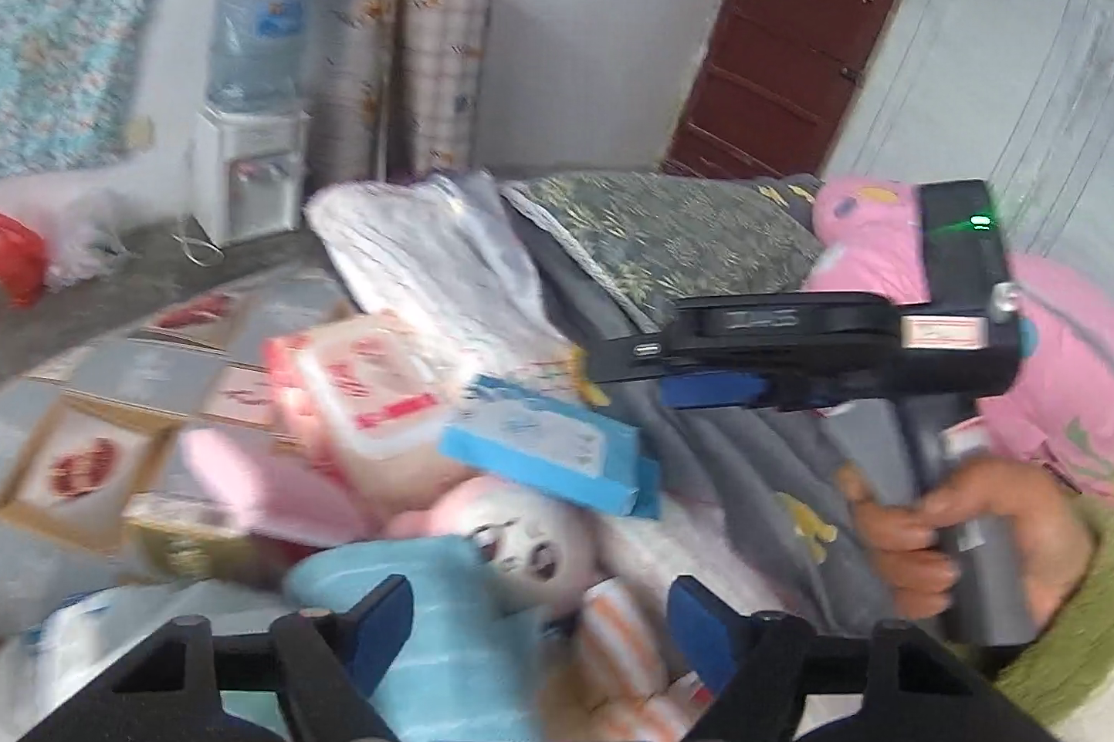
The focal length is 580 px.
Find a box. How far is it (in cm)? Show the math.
Location: (567, 451)
Edges: (456, 412), (642, 478)
Size in the image = √((642 - 456)² + (478 - 412)²) = 197 px
True size ≈ 11.1 cm
Distance from the camera = focal length · true size / size in the image = 580 · 11.1 / 197 = 32.7 cm
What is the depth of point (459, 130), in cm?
164.4
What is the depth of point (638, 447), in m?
0.35
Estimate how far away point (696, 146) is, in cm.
256.6
